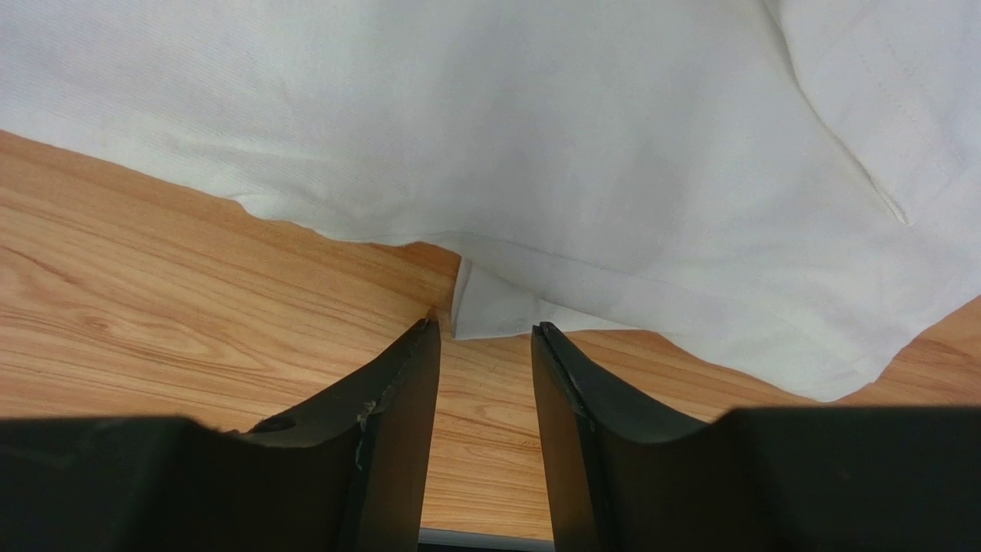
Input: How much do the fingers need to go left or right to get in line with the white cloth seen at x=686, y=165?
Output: From here, 56 mm to the right.
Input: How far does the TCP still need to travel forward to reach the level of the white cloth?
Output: 28 mm in the pointing direction.
